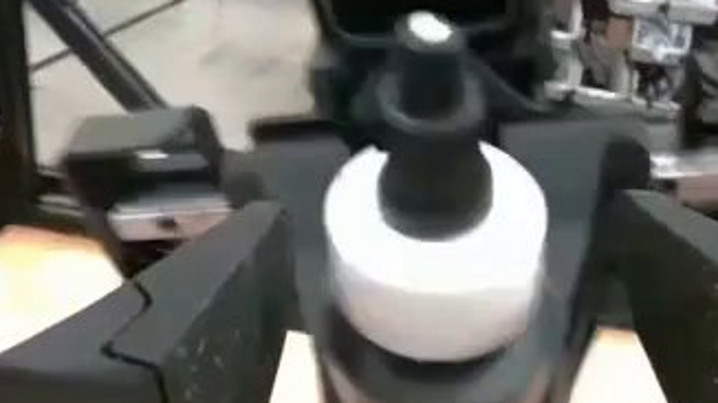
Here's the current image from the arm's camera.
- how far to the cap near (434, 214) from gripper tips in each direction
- left: 5 mm, then up: 9 mm, then back: 14 mm
